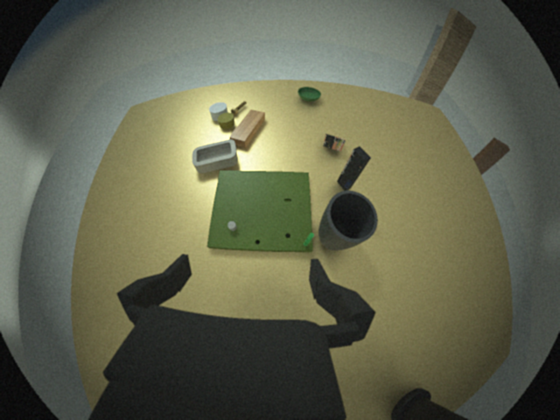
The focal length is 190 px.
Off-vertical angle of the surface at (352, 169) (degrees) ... 0
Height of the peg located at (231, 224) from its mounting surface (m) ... 0.011
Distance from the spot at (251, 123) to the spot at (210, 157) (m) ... 0.115
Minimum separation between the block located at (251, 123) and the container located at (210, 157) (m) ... 0.009
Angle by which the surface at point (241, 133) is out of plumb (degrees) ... 90
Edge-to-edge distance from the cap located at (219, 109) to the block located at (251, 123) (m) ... 0.057
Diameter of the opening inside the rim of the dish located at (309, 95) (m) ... 0.062
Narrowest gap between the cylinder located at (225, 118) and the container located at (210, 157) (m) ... 0.062
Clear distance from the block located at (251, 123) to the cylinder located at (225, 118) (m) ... 0.023
